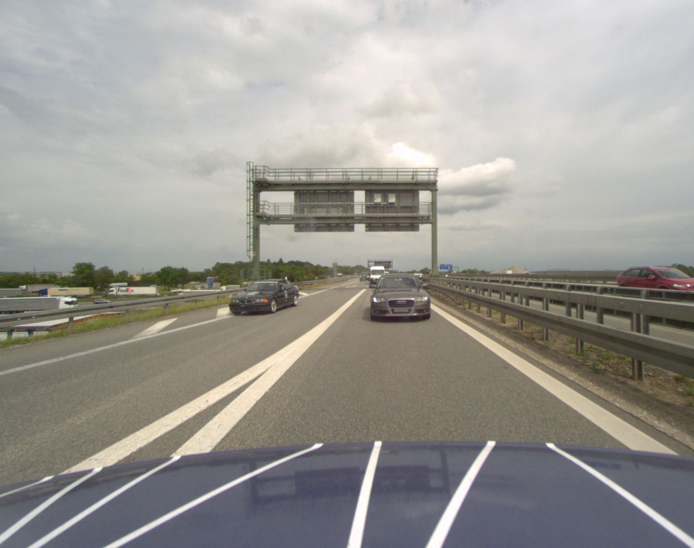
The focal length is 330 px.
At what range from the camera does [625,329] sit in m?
8.39

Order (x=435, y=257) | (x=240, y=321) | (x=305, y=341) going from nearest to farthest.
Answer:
(x=305, y=341) → (x=240, y=321) → (x=435, y=257)

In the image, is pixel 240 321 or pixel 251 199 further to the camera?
pixel 251 199

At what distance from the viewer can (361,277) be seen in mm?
63866

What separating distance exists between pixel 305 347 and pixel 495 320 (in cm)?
653

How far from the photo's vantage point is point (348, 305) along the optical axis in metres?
16.7

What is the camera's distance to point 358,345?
25.2ft

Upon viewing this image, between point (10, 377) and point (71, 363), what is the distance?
34.9 inches

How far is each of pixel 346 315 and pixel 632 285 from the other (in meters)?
15.4

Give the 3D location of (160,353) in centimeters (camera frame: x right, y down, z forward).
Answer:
(-405, 176, 781)

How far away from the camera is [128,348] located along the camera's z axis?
28.6ft

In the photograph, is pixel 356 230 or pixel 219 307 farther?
pixel 356 230

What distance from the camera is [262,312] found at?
43.1ft

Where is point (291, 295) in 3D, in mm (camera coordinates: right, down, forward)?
(-2444, 965, 15632)

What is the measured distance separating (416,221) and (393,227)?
224cm

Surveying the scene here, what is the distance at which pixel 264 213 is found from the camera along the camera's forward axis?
28188 millimetres

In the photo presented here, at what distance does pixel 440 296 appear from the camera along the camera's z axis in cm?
2014

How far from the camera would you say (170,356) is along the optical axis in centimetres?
752

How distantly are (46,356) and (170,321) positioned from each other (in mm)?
5234

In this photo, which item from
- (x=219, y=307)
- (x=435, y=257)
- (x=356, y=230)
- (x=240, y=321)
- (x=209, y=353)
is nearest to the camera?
(x=209, y=353)

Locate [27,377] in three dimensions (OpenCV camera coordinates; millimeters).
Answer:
(-5653, 1844, 6565)

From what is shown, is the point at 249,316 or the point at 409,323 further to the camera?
the point at 249,316

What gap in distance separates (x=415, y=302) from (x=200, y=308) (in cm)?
1210
